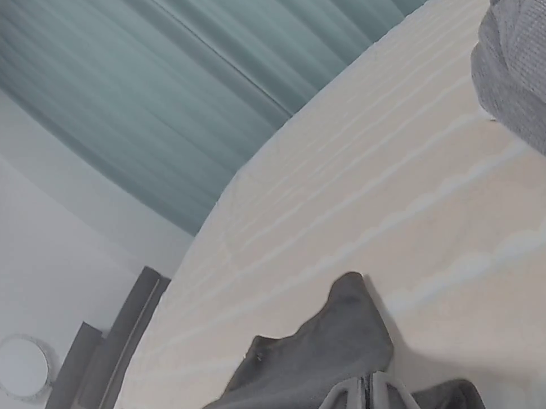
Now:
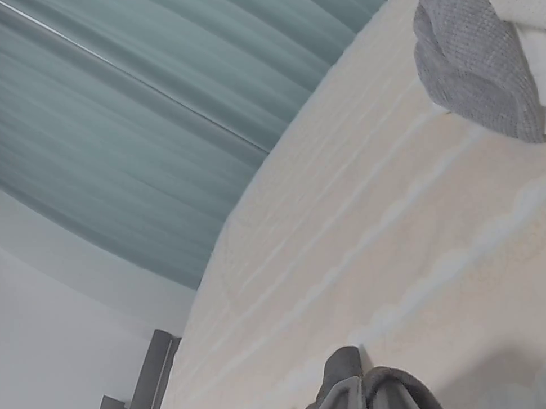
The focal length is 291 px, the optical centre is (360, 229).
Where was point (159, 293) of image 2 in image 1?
[155, 232]
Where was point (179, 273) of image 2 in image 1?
[180, 216]
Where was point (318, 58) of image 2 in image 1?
[360, 32]
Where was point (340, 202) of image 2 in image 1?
[366, 181]
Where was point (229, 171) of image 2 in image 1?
[249, 125]
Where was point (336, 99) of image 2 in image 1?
[376, 77]
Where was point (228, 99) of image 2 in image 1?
[263, 54]
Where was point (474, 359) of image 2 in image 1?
[478, 355]
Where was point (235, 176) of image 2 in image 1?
[253, 131]
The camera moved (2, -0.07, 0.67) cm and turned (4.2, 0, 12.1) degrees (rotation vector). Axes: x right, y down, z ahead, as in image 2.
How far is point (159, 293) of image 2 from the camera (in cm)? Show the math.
Match in image 1: (155, 232)
Lens distortion: too large to triangulate
Depth ≈ 216.5 cm
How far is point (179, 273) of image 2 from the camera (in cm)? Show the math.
Match in image 1: (180, 216)
Lens distortion: too large to triangulate
Depth ≈ 223.3 cm
